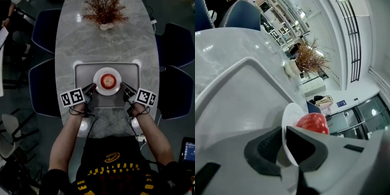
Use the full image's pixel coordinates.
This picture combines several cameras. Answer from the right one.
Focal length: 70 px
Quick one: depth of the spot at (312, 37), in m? 3.244m.
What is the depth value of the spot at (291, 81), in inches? 17.1in.
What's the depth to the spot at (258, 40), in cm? 22.2cm.
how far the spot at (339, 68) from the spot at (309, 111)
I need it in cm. 301.5cm.
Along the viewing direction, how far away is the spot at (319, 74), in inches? 187.6in.
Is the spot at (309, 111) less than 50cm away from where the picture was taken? No.
